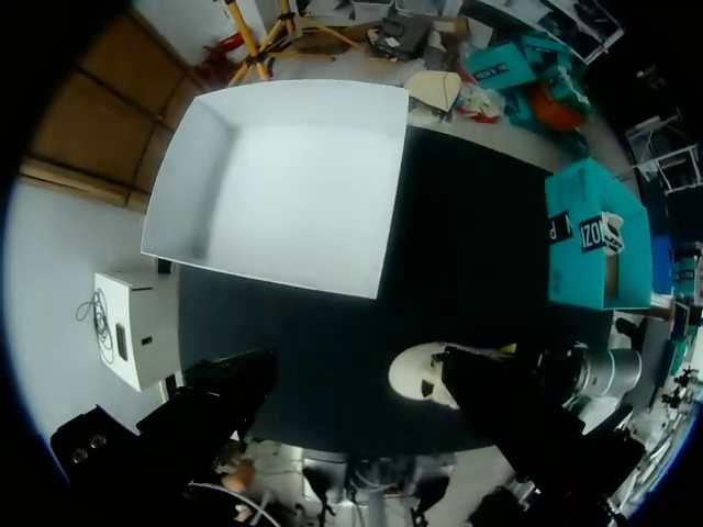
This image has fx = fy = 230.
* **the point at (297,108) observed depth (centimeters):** 32.1
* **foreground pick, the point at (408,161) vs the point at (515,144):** point at (408,161)
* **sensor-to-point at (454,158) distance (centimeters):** 38.7
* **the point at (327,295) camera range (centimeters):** 38.5
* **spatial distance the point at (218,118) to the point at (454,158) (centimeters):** 48.8
